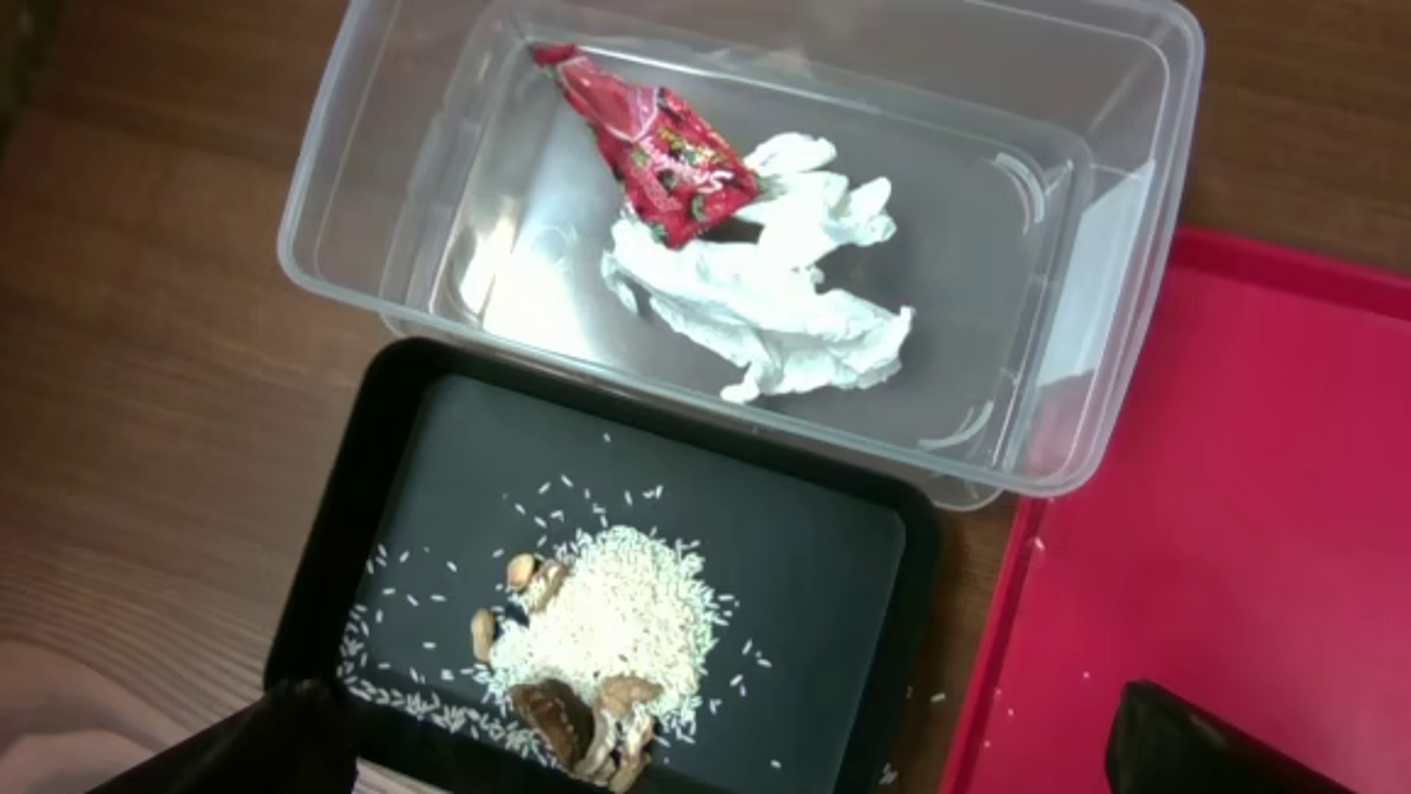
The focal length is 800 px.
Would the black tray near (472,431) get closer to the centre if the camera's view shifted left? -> yes
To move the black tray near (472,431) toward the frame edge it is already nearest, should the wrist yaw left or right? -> right
